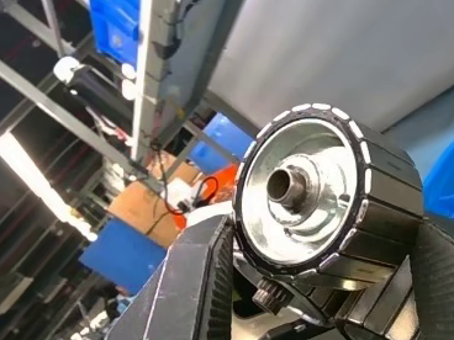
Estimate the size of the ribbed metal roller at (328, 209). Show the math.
True size ≈ 4.3 cm
Edge pixels: (258, 141), (393, 272)
Apparent size = sqrt((393 - 258)^2 + (272 - 141)^2) = 188 px
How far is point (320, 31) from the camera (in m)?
0.957
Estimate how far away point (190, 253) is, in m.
0.084
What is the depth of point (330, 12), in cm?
90.1
